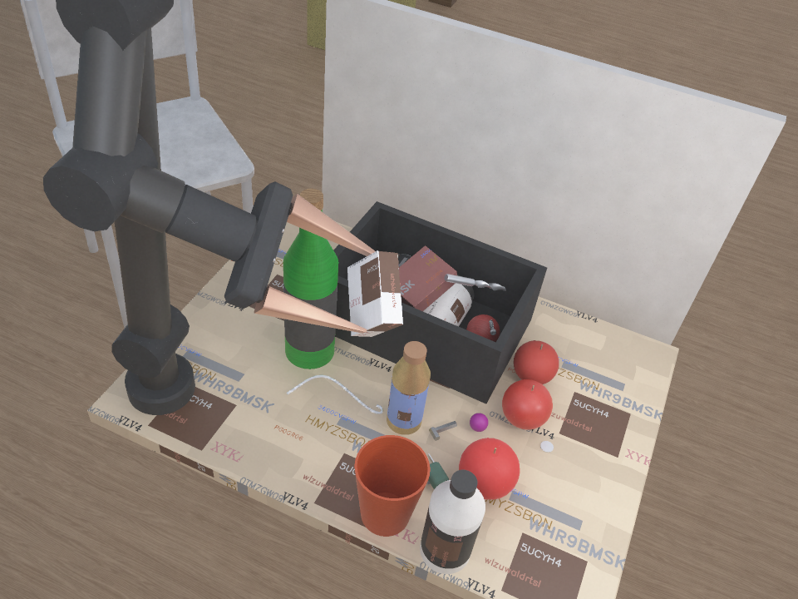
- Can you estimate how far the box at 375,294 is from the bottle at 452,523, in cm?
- 28.0 centimeters
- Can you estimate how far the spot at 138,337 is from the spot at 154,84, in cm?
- 36.2 centimeters
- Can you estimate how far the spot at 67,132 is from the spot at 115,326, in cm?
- 55.6 centimeters
